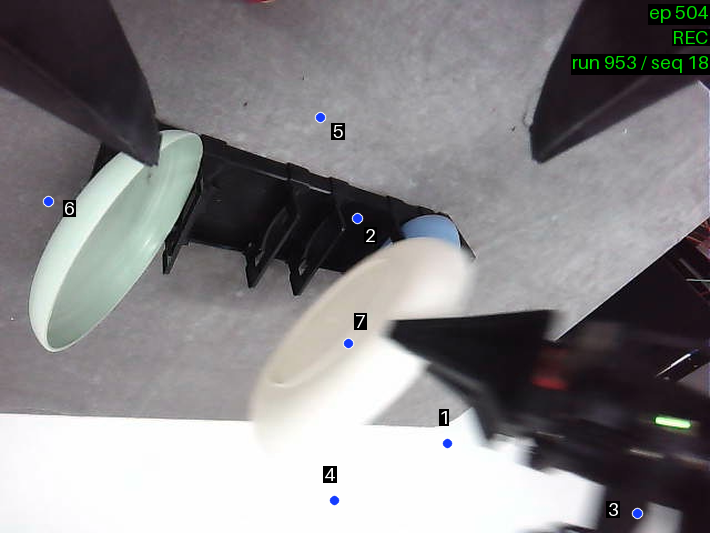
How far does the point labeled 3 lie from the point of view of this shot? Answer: ~217 millimetres
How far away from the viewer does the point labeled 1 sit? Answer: ~1102 millimetres
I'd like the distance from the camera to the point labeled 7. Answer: ~320 millimetres
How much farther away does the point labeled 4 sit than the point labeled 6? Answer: ~384 millimetres
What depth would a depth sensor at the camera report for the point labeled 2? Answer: ~581 millimetres
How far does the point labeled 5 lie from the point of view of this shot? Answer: ~479 millimetres
